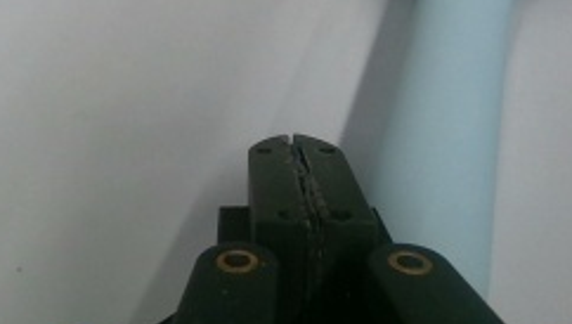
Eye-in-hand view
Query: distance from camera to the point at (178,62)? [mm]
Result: 129
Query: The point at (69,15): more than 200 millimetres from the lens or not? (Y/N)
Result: N
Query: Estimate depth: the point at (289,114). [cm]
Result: 12.6
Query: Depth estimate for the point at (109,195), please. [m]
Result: 0.121
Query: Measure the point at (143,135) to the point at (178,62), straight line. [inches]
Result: 0.8
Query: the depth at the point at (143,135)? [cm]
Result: 12.4
